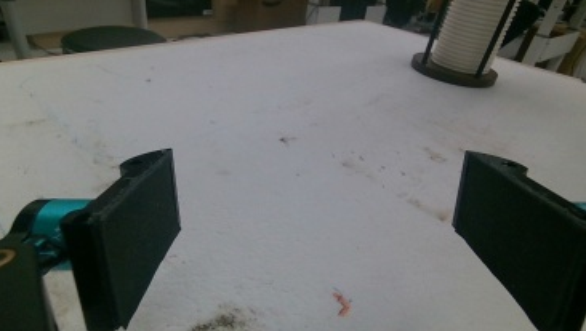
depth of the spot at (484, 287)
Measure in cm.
Roughly 16.7 cm.
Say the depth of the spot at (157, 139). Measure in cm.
Estimated at 23.9 cm.
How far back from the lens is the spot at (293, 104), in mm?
316 mm from the camera.
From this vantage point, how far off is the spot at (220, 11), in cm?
Maybe 261.6 cm.
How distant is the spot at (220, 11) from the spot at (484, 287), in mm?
Best guess: 2814 mm.
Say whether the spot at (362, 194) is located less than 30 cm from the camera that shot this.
Yes
